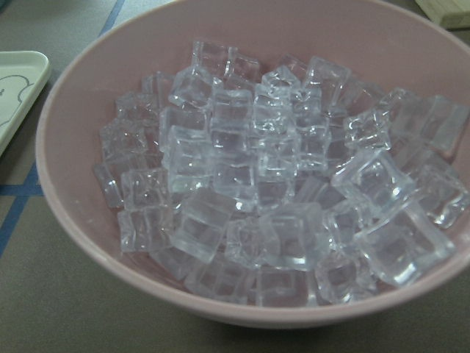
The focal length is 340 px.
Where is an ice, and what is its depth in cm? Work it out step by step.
Pixel: (402, 246)
Edges: (371, 268), (432, 224)
Apparent size = √((432 − 371)² + (268 − 224)²) = 75 px
Physical size ≈ 2.7 cm
Depth = focal length × physical size ÷ apparent size = 340 × 2.7 ÷ 75 = 12.2 cm
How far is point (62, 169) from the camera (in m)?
0.15
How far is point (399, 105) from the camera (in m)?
0.19
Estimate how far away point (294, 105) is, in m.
0.19
